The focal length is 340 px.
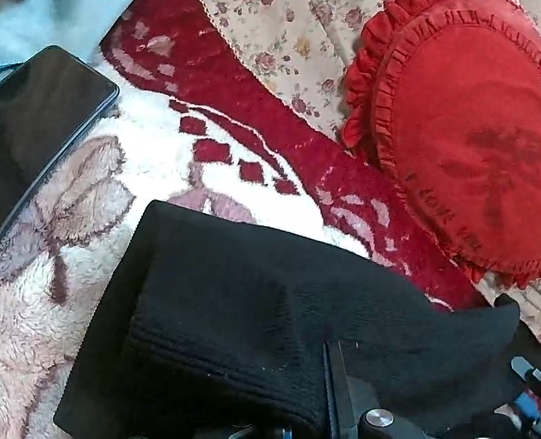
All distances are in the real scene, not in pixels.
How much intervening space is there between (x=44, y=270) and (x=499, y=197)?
0.418m

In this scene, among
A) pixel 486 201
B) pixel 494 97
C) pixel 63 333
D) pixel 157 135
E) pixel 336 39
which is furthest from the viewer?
pixel 336 39

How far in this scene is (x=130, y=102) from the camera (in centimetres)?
23.2

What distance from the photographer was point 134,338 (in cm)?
9.1

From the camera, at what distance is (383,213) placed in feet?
0.936

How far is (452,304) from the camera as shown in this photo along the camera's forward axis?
287 mm

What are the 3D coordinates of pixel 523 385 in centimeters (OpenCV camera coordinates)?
(22.9, 14.3, 22.1)

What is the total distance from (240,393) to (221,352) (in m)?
0.013

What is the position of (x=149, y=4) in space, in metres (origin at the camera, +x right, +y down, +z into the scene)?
(-0.119, -0.210, 0.269)

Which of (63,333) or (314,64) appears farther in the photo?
(314,64)

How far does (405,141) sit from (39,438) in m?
0.397

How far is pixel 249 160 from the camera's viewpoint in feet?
0.839

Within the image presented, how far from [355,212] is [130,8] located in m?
0.276

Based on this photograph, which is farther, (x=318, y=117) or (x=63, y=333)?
(x=318, y=117)

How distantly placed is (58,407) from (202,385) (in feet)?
0.236

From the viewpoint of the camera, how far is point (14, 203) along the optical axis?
0.145 metres

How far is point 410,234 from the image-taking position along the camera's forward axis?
317 millimetres

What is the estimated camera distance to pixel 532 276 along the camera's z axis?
40.9 centimetres

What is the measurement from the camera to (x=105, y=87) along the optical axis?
210 mm

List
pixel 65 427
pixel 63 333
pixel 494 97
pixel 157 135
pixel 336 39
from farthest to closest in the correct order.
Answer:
pixel 336 39 > pixel 494 97 > pixel 157 135 > pixel 63 333 > pixel 65 427

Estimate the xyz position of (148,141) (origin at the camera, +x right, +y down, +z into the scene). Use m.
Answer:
(-0.081, -0.053, 0.217)

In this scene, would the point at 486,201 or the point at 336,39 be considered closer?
the point at 486,201

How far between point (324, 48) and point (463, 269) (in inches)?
14.03
